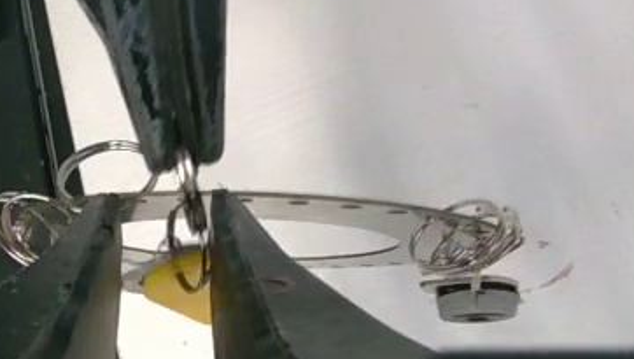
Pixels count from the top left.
Depth-wise, of the point at [93, 214] and the point at [431, 0], the nearer is the point at [93, 214].
Depth-wise, of the point at [158, 91] and the point at [358, 186], the nearer is the point at [158, 91].
Depth-wise, of the point at [97, 9] and the point at [216, 177], the nearer is the point at [97, 9].
The point at [97, 9] lies at a distance from the point at [93, 214] of about 3.5cm.
The straight-line distance between the point at [358, 186] and the point at [431, 0] is 11.3cm.
The point at [324, 21] appears at a camera distance of 44.7cm.
